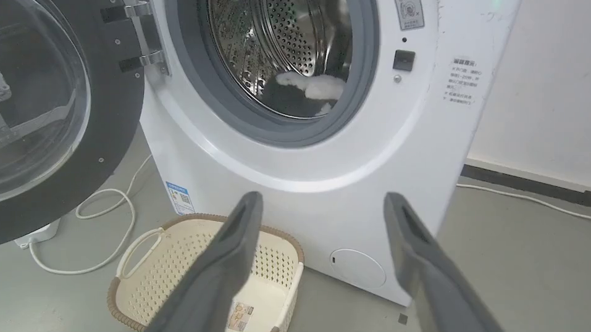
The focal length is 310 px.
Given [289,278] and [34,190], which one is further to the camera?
[289,278]

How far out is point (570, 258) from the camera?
2.150 feet

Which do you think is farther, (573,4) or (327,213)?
(573,4)

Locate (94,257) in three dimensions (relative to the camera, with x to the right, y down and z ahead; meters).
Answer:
(-0.491, 0.223, 0.744)

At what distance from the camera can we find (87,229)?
82.6cm

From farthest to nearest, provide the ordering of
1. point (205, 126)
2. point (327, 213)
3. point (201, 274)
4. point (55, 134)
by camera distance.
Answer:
point (205, 126), point (327, 213), point (55, 134), point (201, 274)

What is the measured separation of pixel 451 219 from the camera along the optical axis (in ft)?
2.564

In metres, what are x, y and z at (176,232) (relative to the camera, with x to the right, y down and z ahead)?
(-0.241, 0.136, 0.620)

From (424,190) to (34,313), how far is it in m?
0.813

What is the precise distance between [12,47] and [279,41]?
1.701 ft

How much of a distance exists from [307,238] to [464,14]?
0.446 meters

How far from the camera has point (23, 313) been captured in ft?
2.063

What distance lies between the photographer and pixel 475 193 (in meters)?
0.862

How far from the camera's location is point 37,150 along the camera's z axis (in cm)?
40.8

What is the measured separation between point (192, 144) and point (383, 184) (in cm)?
37.8

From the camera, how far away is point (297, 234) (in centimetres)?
59.8

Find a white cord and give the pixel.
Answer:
[101,211]

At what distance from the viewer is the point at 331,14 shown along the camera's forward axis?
73.8 cm
